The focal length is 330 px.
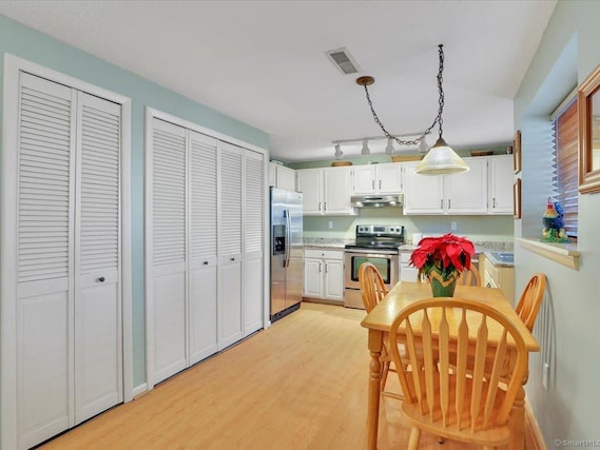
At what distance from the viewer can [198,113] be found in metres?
3.11

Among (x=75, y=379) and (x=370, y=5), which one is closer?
(x=370, y=5)

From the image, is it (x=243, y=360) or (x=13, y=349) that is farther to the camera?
(x=243, y=360)

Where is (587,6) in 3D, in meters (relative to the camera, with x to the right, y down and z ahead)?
(1.09, -0.83, 1.22)

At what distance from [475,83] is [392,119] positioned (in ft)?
3.24

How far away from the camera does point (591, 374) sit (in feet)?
3.82

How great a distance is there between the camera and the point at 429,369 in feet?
4.56

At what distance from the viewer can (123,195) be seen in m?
2.44

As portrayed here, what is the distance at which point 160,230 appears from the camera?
2746 millimetres

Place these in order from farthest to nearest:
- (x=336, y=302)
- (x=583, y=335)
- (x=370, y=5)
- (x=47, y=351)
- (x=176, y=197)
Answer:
(x=336, y=302) > (x=176, y=197) > (x=47, y=351) > (x=370, y=5) > (x=583, y=335)

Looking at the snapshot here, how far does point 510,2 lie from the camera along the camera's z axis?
63.9 inches

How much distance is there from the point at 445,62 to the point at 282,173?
3008mm

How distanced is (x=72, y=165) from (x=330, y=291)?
3860 millimetres

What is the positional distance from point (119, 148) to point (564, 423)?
3020 mm

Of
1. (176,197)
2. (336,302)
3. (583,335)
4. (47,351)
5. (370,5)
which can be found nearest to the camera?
(583,335)

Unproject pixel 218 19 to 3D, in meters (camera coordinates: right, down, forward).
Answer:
(-0.44, -1.11, 1.82)

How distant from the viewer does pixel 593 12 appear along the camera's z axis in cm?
119

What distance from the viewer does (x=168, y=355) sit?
2.81 meters

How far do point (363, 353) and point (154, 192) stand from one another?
2.43m

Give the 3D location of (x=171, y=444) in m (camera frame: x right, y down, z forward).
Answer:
(-0.76, 1.29, 1.98)

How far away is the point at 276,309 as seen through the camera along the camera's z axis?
14.4 feet

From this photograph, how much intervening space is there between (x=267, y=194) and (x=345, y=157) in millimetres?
2028

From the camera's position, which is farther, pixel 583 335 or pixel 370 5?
pixel 370 5
